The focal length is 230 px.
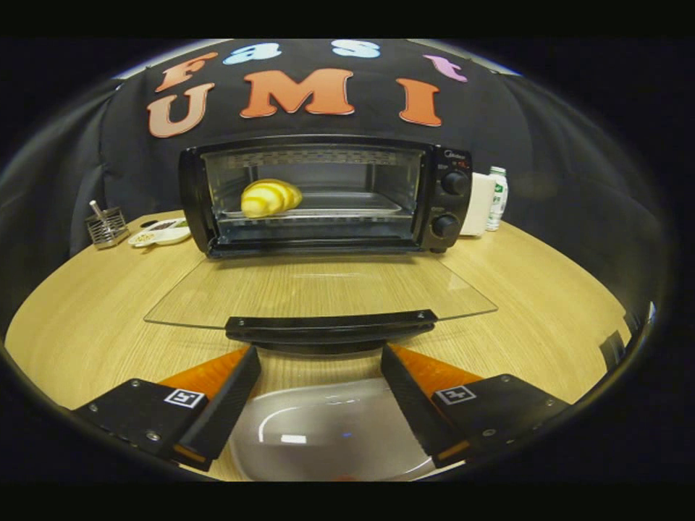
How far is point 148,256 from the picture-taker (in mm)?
297

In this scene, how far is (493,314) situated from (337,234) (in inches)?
8.77

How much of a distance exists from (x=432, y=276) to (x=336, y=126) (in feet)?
2.086

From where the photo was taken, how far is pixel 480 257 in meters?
0.333

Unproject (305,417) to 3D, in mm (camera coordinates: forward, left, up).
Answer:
(110, 22, -112)

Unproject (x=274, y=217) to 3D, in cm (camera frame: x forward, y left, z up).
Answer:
(28.0, 9.2, 6.3)

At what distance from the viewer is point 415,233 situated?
30.5cm

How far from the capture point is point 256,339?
0.141 m

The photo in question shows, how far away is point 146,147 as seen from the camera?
1.709 feet

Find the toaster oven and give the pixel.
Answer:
[323,195]

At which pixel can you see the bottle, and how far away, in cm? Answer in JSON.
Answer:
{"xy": [498, 197], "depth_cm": 42.0}

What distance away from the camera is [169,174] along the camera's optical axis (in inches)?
24.11

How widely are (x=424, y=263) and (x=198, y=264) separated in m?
0.320

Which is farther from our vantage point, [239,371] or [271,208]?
[271,208]

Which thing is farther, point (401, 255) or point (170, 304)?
point (401, 255)

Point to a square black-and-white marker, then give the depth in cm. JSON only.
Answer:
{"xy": [184, 397], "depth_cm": 5.9}

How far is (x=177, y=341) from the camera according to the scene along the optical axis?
15.5 centimetres

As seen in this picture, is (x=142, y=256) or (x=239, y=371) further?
(x=142, y=256)

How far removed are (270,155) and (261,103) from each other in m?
0.545

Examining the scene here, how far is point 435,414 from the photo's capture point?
0.063 metres
